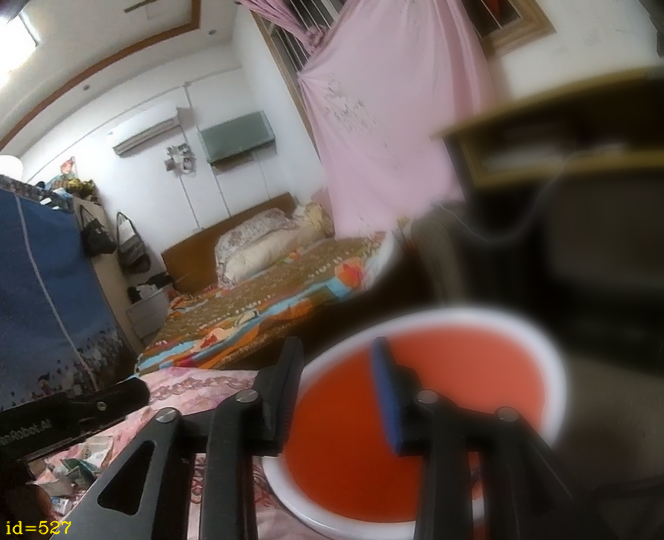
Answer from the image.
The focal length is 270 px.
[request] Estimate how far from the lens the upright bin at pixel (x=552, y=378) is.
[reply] 0.14 metres
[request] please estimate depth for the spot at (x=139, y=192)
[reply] 2.12 metres
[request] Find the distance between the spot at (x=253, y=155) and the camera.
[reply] 2.53 metres
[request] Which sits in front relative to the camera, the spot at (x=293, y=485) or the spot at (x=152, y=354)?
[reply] the spot at (x=293, y=485)
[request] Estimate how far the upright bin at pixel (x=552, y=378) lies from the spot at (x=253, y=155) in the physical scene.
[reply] 2.85 metres
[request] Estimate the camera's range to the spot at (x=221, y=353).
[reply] 0.66 metres
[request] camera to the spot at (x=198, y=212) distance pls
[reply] 2.37 metres
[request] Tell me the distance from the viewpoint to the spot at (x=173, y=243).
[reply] 2.30 metres
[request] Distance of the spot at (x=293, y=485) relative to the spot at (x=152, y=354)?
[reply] 1.01 metres
